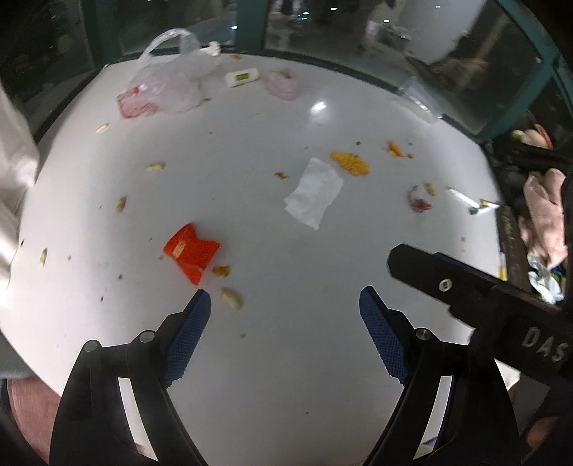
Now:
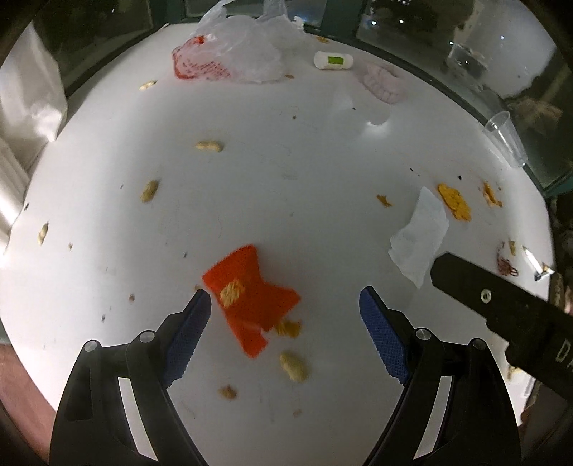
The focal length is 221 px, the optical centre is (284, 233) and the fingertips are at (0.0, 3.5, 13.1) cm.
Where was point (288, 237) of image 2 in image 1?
[213, 213]
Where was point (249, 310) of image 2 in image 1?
[190, 256]
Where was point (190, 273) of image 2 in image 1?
[155, 249]
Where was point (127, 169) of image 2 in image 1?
[102, 194]
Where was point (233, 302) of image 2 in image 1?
[180, 253]
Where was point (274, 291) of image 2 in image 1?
[205, 243]
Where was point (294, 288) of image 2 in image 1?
[219, 240]
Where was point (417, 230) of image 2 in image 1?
[308, 190]
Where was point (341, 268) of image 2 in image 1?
[252, 226]
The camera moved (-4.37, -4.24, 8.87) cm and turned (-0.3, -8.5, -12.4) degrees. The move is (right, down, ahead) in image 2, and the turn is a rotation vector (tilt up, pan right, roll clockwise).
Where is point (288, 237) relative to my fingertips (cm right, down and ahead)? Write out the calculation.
In image 1: (213, 213)
Lens distortion: too large to triangulate
Depth by eye ≈ 17.9 cm
Right of the camera = (x − centre x) × depth / focal length = (288 − 284) × 17.9 / 221 = 0.3 cm
Down from the camera = (y − centre y) × depth / focal length = (237 − 233) × 17.9 / 221 = 0.3 cm
From the fingertips = (right, down, depth) − fingertips = (0.3, 0.3, 17.9) − (0.0, 3.5, 13.1) = (0.3, -3.2, 4.8) cm
Would closing now pinch that exact spot? no
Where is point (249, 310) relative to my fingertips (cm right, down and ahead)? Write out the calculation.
In image 1: (190, 256)
Lens distortion: small
Corrected for the turn = (190, 256) rotated by (0.3, 8.5, 12.4) degrees = (224, 237)
Shift in y = 237 − 310 = -73 px
Pixels from centre = 237 − 233 = 4 px
Depth = (focal length × move down − pixels from centre × move ahead) / shift = (221 × (-4.24) − 4 × 8.87) / (-73) = (-937.04 − 35.48) / (-73) = -972.52 / (-73) = 13.3 cm
Right of the camera ≈ -2.3 cm
Down from the camera ≈ 4.9 cm
From the fingertips = (right, down, depth) − fingertips = (-2.3, 4.9, 13.3) − (0.0, 3.5, 13.1) = (-2.3, 1.4, 0.2) cm
Would closing now pinch that exact spot? maybe
